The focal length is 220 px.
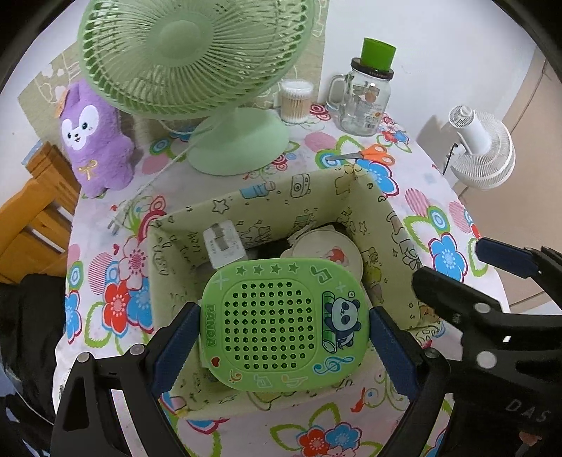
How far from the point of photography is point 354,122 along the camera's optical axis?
1.052 ft

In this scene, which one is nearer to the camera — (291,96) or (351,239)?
(351,239)

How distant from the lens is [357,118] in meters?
0.311

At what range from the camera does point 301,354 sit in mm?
100

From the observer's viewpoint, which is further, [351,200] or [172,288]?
[351,200]

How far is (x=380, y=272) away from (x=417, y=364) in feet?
0.430

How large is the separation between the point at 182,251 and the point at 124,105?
170 mm

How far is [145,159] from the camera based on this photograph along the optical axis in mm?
318

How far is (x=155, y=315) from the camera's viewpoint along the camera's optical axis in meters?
0.122

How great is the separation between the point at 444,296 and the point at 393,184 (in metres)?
0.271

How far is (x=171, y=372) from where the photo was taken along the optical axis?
71 millimetres

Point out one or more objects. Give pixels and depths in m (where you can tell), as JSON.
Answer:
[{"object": "green panda-print perforated case", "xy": [285, 323], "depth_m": 0.105}, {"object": "wooden chair", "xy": [32, 211]}, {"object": "pale green fabric box", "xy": [267, 197], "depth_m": 0.169}, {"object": "white charger", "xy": [225, 243], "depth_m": 0.161}, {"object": "cotton swab tub", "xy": [295, 102], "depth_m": 0.315}, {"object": "purple plush", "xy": [95, 141]}]

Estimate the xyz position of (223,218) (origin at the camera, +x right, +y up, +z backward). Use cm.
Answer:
(-4.9, 2.2, -17.0)

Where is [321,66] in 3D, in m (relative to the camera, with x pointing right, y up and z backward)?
(0.077, 0.360, -0.319)

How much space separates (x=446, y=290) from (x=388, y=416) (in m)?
0.199

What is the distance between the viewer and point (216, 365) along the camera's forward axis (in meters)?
0.096

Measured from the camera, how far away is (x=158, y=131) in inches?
13.00

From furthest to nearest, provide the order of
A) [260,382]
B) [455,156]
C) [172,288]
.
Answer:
[455,156], [172,288], [260,382]
